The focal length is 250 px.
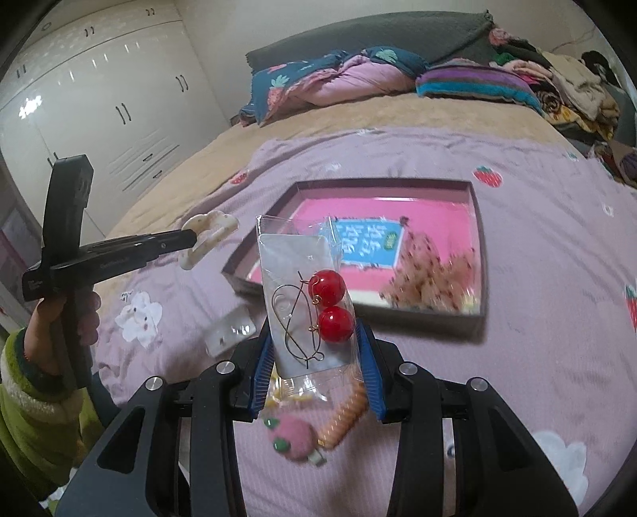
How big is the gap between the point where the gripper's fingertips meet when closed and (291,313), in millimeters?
28

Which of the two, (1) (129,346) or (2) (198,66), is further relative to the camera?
(2) (198,66)

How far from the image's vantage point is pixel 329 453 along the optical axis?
6.18 inches

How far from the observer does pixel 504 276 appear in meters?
0.213

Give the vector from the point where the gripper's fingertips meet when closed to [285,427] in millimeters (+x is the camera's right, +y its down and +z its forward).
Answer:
(-25, 95, 31)

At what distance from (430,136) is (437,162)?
0.150 meters

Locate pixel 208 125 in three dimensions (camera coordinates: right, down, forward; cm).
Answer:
(-122.7, -154.5, 226.0)

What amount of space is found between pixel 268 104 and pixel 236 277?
1246mm

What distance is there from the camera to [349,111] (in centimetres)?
90.5

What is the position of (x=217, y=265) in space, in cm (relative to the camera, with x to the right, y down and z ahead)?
(-16.3, 0.6, 38.2)

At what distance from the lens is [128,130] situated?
1479mm

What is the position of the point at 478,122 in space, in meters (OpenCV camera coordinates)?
(0.502, -0.432, 0.541)

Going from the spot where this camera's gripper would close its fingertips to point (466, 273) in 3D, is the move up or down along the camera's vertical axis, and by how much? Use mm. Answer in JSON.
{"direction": "up", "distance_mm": 24}

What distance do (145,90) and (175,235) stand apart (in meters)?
2.579

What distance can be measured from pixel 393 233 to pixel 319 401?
0.223 metres

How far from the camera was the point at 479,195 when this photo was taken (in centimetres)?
31.0

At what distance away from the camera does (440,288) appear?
0.662 ft

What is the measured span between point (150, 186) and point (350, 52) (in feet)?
6.599

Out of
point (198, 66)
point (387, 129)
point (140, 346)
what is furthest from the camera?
point (198, 66)

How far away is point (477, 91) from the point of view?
2.246 ft

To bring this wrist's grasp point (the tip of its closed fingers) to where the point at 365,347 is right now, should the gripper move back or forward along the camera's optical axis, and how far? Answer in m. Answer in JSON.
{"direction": "back", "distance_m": 0.036}

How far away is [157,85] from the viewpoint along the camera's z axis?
1570 millimetres

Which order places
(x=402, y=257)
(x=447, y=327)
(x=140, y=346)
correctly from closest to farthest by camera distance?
(x=447, y=327) < (x=402, y=257) < (x=140, y=346)

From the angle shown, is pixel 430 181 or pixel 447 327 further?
pixel 430 181

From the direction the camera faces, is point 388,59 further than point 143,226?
Yes

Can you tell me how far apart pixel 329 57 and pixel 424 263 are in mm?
1365

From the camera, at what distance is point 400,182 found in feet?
1.147
